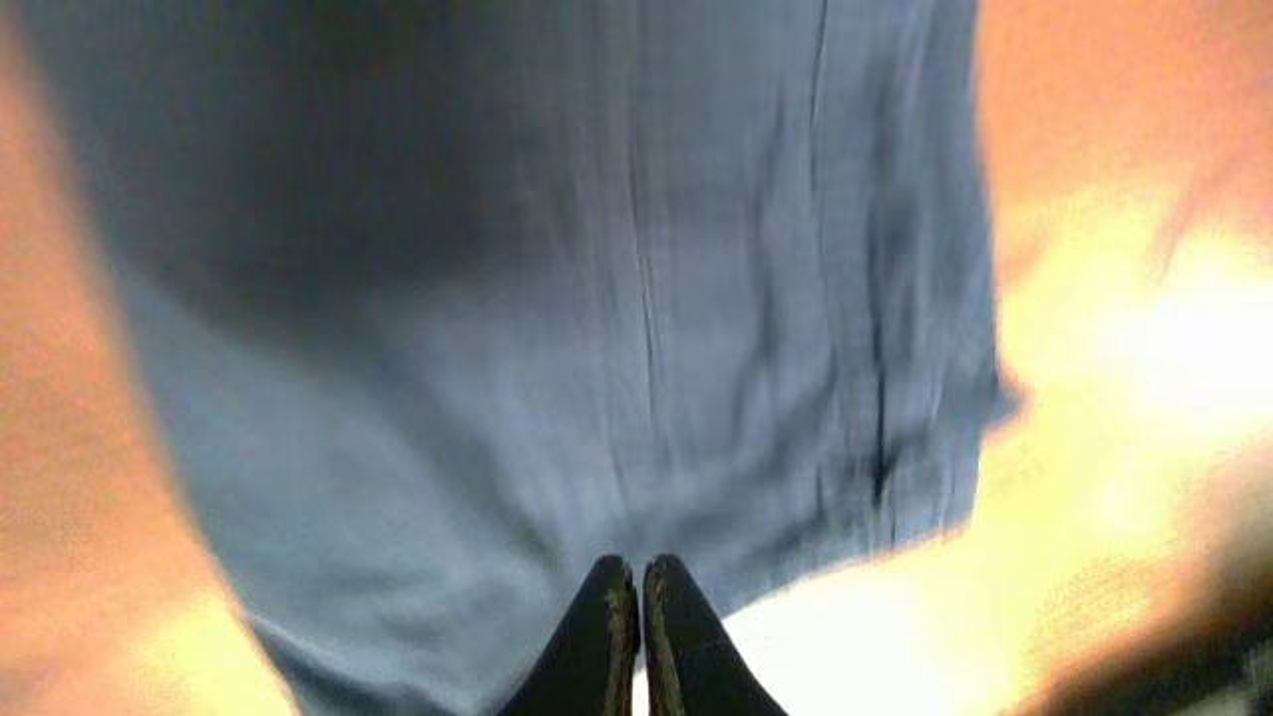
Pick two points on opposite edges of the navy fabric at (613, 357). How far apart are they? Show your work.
Real span ≈ 27.2 cm
Edges: (140, 357), (993, 357)
Span in pixels = 993 - 140 = 853 px
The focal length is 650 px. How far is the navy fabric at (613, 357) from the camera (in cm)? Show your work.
Depth = focal length * real span / span in pixels = 650 * 27.2 / 853 = 20.7 cm
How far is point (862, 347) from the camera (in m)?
0.221
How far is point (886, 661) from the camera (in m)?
0.252
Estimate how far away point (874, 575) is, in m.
0.244
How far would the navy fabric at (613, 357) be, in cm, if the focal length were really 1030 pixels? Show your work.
Depth = focal length * real span / span in pixels = 1030 * 27.2 / 853 = 32.8 cm
